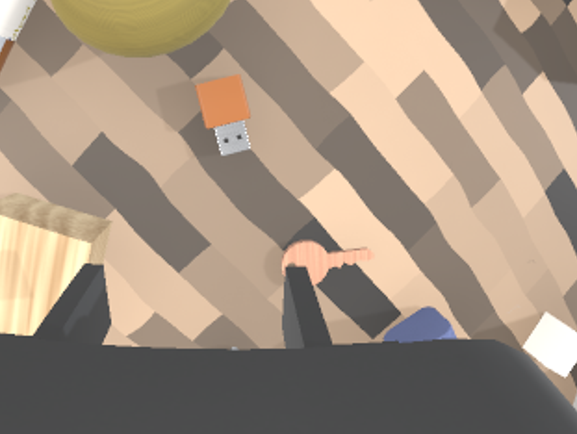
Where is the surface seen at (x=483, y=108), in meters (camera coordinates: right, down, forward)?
(0.094, -0.051, 0.190)

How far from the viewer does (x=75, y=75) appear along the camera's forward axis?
0.157 meters

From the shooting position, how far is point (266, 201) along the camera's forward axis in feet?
0.598

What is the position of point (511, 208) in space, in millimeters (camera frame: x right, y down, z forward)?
(115, -4, 205)

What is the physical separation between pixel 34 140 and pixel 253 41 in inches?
4.00

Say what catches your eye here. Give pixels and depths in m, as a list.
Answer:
- block (28,260): 0.138 m
- key (320,258): 0.189 m
- USB stick (225,112): 0.164 m

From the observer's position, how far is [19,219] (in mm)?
136

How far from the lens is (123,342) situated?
0.612 feet

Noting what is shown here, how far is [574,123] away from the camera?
20.1 cm

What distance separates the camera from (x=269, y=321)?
19.6cm

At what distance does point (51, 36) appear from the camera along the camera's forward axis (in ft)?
0.494

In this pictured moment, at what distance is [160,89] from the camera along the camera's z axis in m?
0.164

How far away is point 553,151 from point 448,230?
0.078m
